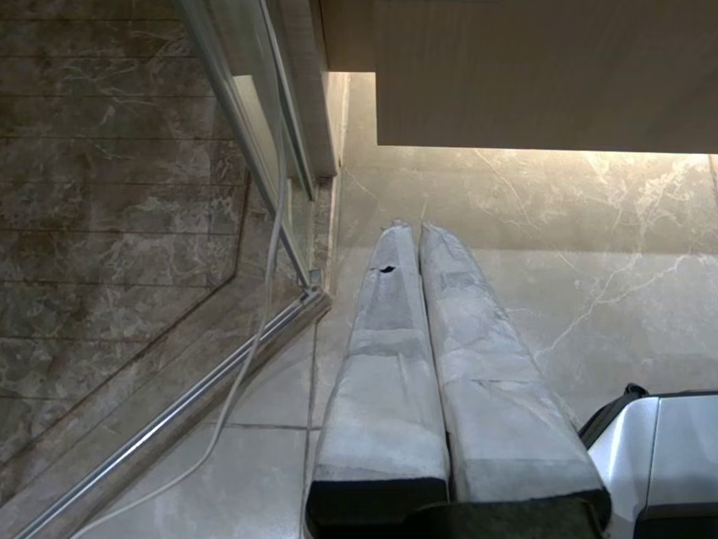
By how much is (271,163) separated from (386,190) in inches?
13.86

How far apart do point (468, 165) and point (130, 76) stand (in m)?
0.539

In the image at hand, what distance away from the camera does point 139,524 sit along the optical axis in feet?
2.101

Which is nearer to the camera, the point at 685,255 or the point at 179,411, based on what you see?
the point at 179,411

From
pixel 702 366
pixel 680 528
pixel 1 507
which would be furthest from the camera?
pixel 702 366

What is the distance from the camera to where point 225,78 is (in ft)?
1.042

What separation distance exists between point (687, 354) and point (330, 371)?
0.473 metres

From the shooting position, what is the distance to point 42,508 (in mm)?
623

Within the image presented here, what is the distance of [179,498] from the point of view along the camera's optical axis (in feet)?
2.133

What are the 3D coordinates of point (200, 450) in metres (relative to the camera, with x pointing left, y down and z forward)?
(0.198, 0.222, 0.669)

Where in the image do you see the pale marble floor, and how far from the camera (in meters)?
(628, 277), 0.756 meters

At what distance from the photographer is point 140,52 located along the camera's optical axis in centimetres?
86.1

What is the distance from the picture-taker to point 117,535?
636 mm

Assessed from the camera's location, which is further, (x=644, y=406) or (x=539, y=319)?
(x=539, y=319)

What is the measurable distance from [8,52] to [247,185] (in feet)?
1.508

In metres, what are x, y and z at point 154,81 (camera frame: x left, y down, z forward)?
(0.322, -0.291, 0.844)

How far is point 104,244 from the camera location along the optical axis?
74.5 cm

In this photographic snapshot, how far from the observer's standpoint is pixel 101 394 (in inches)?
26.33
